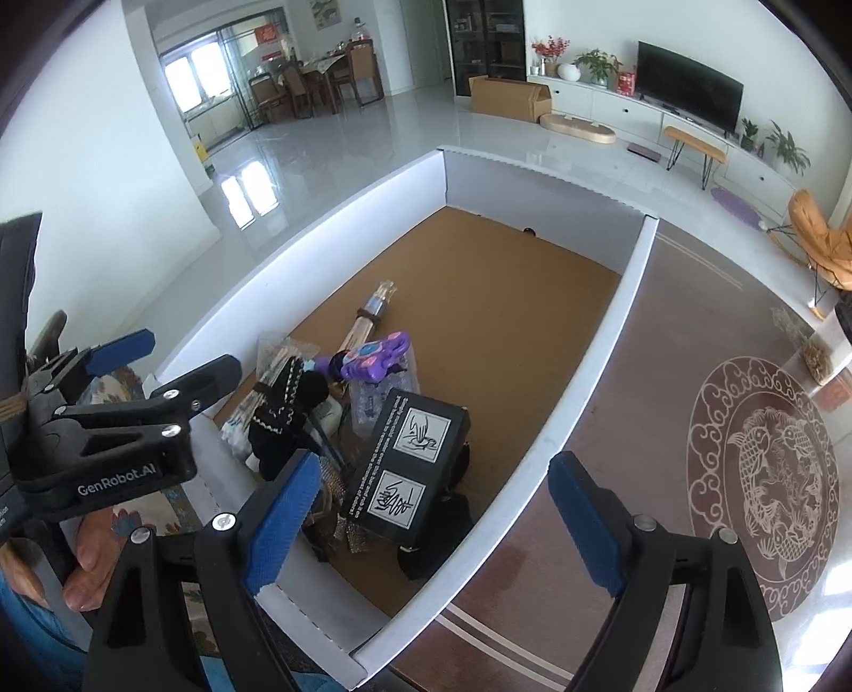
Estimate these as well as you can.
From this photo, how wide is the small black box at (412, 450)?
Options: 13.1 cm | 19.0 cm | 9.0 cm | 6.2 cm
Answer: 6.2 cm
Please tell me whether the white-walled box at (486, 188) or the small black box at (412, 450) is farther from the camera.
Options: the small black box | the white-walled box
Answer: the white-walled box
